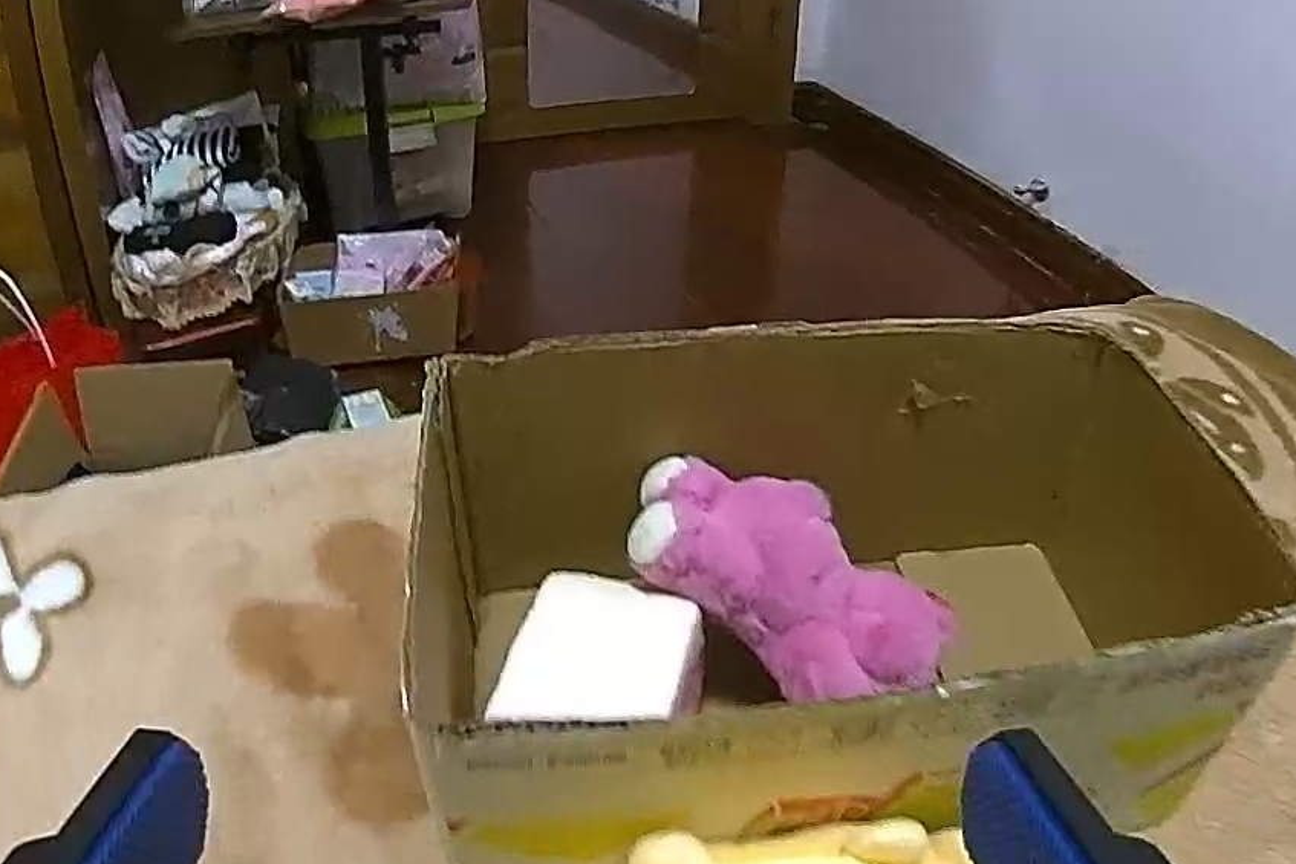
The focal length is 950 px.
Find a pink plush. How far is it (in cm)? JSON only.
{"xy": [755, 554], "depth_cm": 28.1}
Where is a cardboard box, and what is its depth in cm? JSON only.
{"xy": [1129, 595], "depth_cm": 30.3}
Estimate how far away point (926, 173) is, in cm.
180.3
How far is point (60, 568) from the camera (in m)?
0.371
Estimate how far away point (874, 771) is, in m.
0.211
